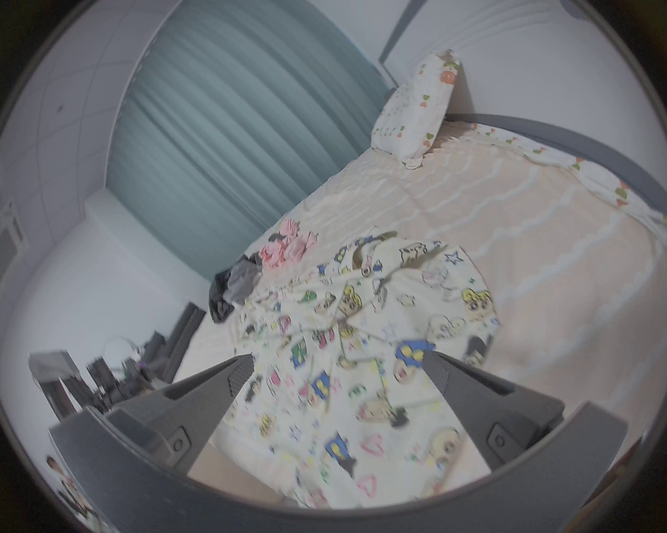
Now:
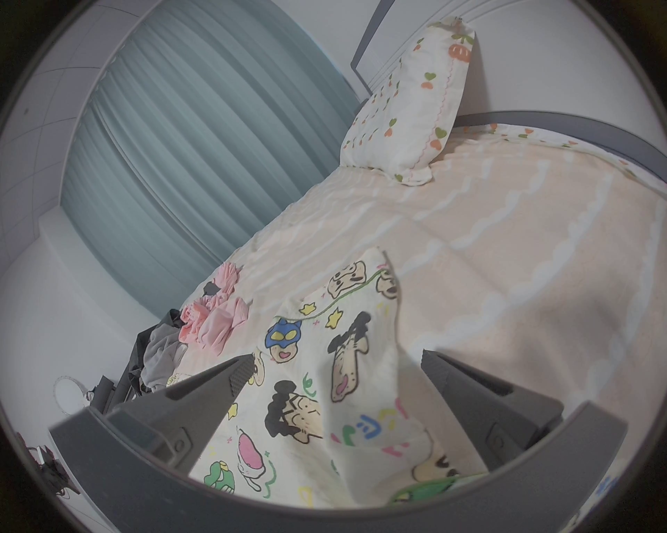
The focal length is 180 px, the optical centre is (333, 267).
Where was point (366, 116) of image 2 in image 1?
[390, 109]
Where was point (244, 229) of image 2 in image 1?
[289, 197]
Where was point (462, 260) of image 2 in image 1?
[414, 202]
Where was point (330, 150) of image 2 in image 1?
[362, 129]
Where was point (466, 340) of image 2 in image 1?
[406, 222]
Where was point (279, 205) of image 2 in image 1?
[318, 177]
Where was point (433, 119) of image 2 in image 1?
[425, 128]
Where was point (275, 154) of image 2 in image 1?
[315, 133]
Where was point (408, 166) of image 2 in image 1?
[409, 157]
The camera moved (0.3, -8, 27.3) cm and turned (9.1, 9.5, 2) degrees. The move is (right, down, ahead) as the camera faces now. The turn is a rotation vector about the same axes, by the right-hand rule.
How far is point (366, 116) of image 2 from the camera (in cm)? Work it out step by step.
Same point in image 1: (390, 109)
Lens distortion: too large to triangulate
Estimated depth ~ 56.2 cm
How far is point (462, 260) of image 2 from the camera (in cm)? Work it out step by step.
Same point in image 1: (414, 202)
Lens distortion: too large to triangulate
Estimated depth ~ 13.0 cm
